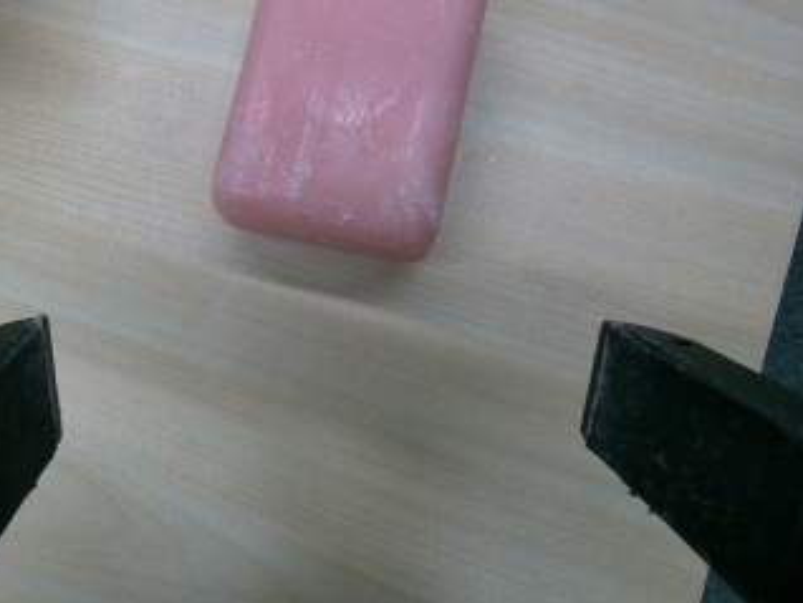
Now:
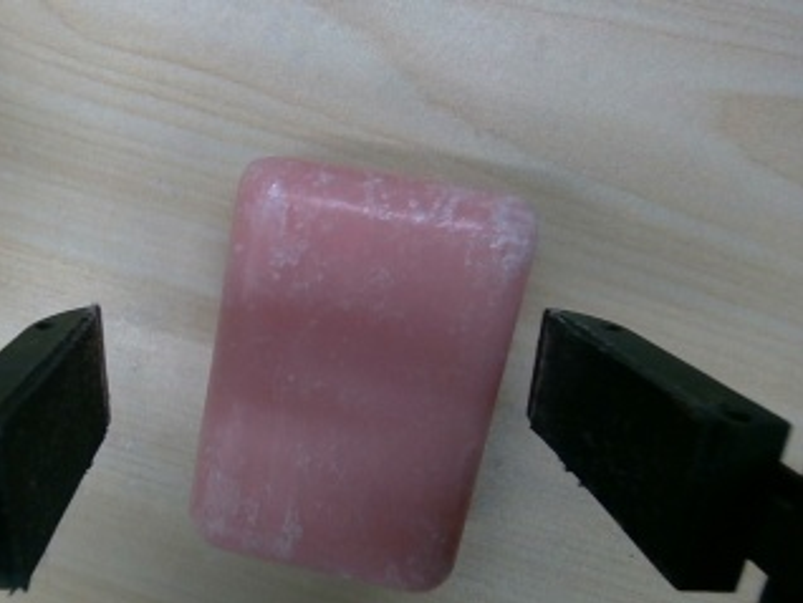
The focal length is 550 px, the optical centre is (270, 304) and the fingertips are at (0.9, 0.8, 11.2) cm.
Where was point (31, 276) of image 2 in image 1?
[94, 61]
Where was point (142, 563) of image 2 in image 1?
[152, 313]
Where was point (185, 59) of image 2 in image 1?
out of view
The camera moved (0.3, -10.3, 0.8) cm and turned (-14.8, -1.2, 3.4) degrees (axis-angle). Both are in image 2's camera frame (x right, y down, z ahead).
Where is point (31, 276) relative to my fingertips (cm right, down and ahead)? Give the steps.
Match in image 1: (94, 61)
Lens distortion: small
Without the rotation = (94, 61) rotated by (14.8, 1.2, -3.4) degrees = (58, -119)
Shift in y = -119 - 276 = -395 px
Pixels from centre = -119 - 304 = -423 px
Depth = (focal length · move down - pixels from centre · move ahead) / shift = (550 · (-10.3) - (-423) · 0.8) / (-395) = (-5665 - (-338.4)) / (-395) = -5326.6 / (-395) = 13.5 cm
Right of the camera = (x - centre x) · depth / focal length = (31 - 270) · 13.5 / 550 = -5.9 cm
Down from the camera = (y - centre y) · depth / focal length = (276 - 304) · 13.5 / 550 = -0.7 cm
From the fingertips = (right, down, depth) - fingertips = (-5.9, -0.7, 13.5) - (0.9, 0.8, 11.2) = (-6.8, -1.5, 2.3) cm
Between the fingers? no
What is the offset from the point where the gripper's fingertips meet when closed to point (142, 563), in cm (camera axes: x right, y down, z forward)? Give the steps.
Match in image 1: (152, 313)
Lens distortion: small
Without the rotation = (152, 313) rotated by (14.8, 1.2, -3.4) degrees = (157, 176)
Shift in y = 176 - 563 = -387 px
Pixels from centre = 176 - 304 = -128 px
Depth = (focal length · move down - pixels from centre · move ahead) / shift = (550 · (-10.3) - (-128) · 0.8) / (-387) = (-5665 - (-102.4)) / (-387) = -5562.6 / (-387) = 14.4 cm
Right of the camera = (x - centre x) · depth / focal length = (142 - 270) · 14.4 / 550 = -3.4 cm
Down from the camera = (y - centre y) · depth / focal length = (563 - 304) · 14.4 / 550 = 6.8 cm
From the fingertips = (right, down, depth) - fingertips = (-3.4, 6.8, 14.4) - (0.9, 0.8, 11.2) = (-4.3, 6.0, 3.2) cm
Between the fingers? no
